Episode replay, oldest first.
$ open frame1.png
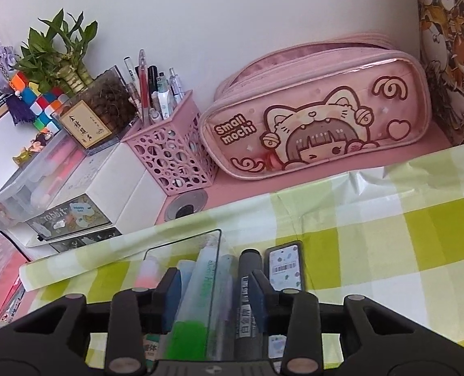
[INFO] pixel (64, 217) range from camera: 30.6 centimeters.
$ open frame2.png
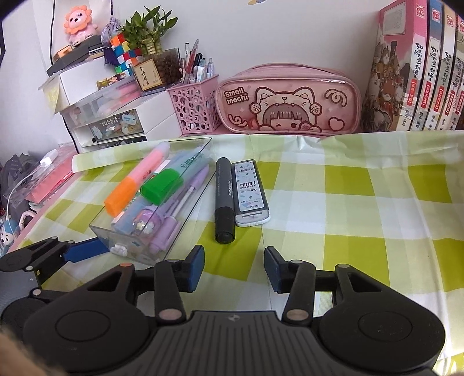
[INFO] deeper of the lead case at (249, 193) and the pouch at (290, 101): The pouch.
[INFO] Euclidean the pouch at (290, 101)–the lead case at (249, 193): 16.1 centimeters.
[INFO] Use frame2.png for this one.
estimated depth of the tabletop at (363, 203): 18.8 centimeters.
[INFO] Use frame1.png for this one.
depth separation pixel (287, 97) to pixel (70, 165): 9.9 centimeters.
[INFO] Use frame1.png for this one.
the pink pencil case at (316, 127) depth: 26.1 centimeters.
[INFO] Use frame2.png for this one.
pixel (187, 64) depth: 31.7 centimeters.
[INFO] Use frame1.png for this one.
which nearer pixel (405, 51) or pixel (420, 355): Pixel (420, 355).
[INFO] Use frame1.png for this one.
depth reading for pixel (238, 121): 27.1 centimeters.
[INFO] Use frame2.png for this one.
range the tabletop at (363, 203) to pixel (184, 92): 33.1 centimeters.
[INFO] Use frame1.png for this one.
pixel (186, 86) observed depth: 35.4 centimeters.
